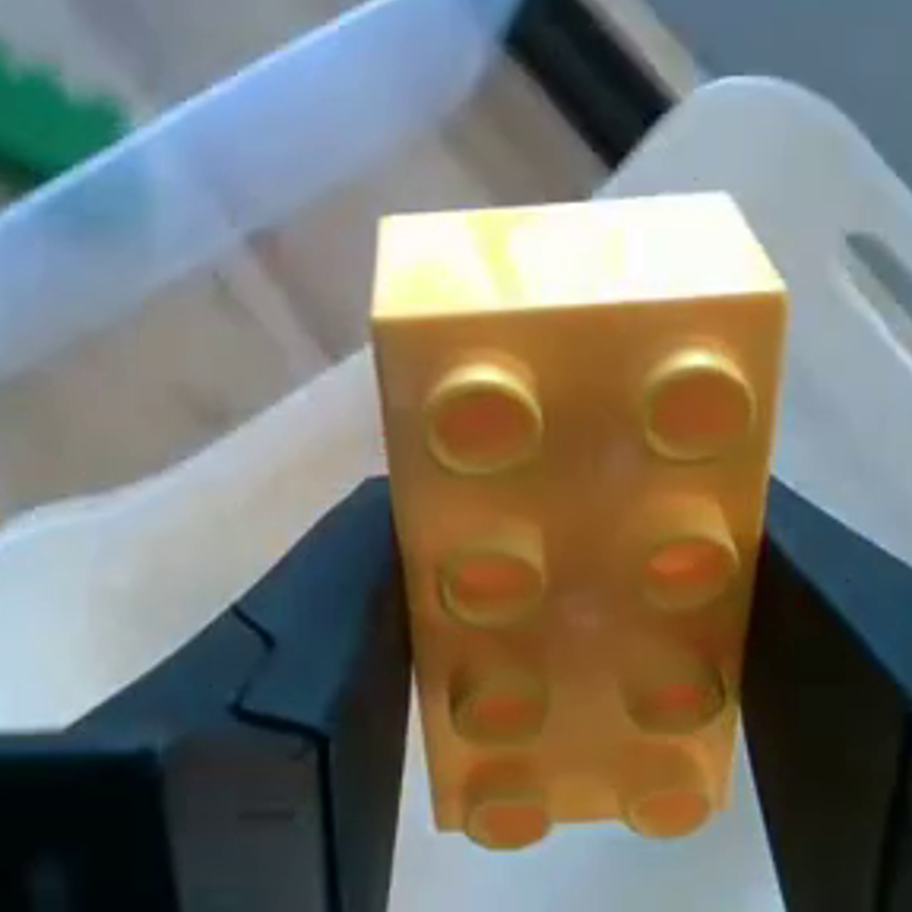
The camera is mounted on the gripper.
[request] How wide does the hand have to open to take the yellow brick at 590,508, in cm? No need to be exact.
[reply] Best guess: 3 cm.
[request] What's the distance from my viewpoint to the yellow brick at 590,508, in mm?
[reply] Around 83 mm.
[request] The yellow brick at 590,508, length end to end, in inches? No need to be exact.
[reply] Estimated 2 in.
